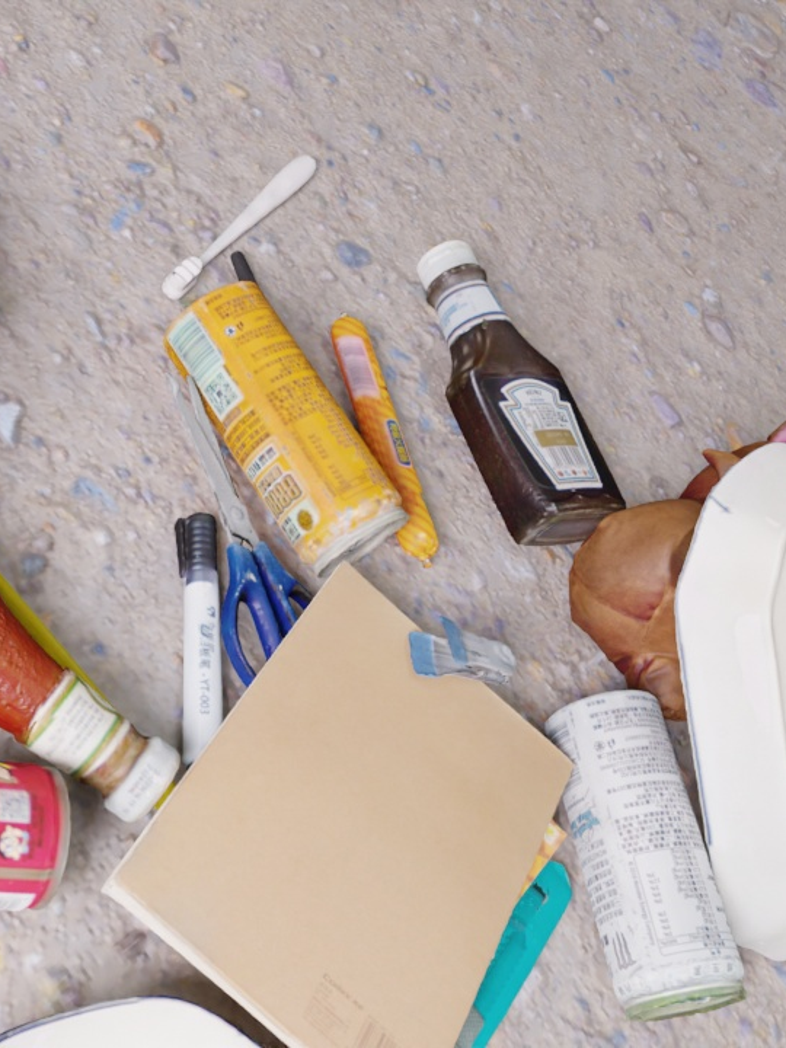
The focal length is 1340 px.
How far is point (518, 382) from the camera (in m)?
0.760
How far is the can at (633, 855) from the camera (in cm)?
63.5
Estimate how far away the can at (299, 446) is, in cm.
66.3
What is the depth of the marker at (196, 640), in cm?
59.9
